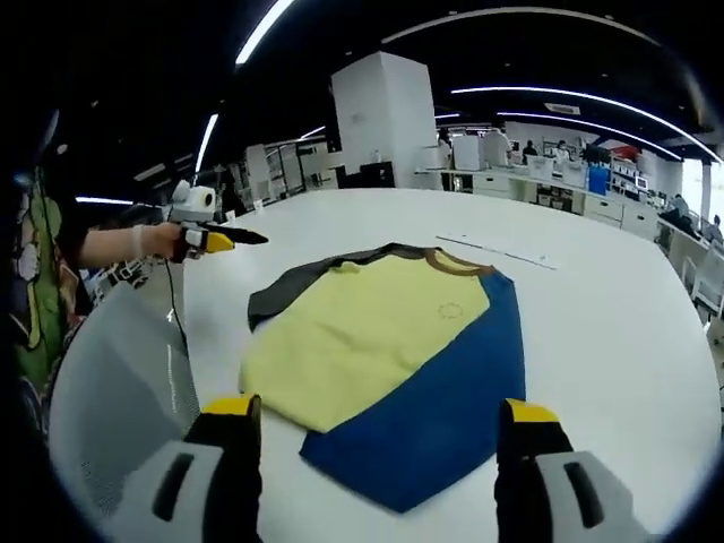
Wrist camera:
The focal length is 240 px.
Seen from the camera, pixel [510, 315] lies at a depth of 26.7 cm.
Seen from the camera, pixel [287, 483] lies at a depth of 14.0 cm.
Along the camera's viewing axis, pixel [477, 464] is 13.6 cm out.
Pixel [466, 298] appears at a camera distance of 31.4 cm.
The range from the camera to pixel [537, 117] is 379.4 cm.
